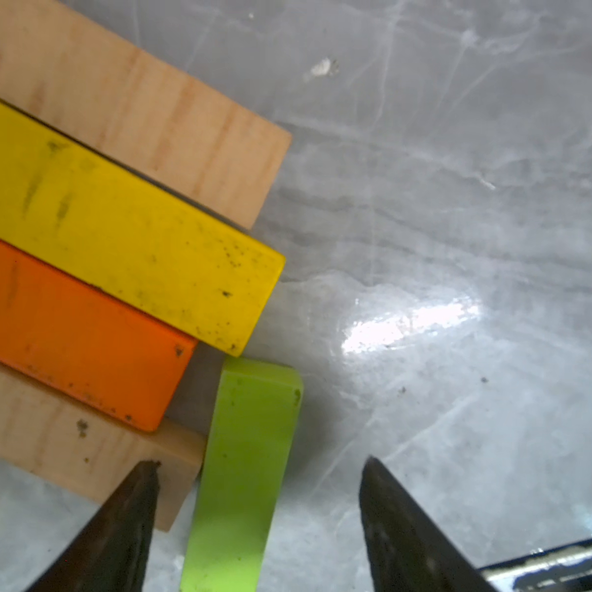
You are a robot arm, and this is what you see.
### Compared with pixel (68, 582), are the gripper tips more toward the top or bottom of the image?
The gripper tips are nearer the top of the image than pixel (68, 582).

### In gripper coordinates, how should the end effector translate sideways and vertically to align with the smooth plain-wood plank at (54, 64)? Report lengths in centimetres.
You'd move 4.9 cm to the left and 9.7 cm up.

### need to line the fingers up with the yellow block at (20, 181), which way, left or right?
My answer: left.

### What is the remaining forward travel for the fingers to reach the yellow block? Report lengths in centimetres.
2.3 cm ahead.

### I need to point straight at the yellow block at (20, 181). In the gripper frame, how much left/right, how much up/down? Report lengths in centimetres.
Aligning the claw with the yellow block at (20, 181) in the end effector's frame takes 5.9 cm to the left and 7.4 cm up.

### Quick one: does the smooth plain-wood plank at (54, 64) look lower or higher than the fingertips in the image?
In the image, the smooth plain-wood plank at (54, 64) appears higher than the fingertips.

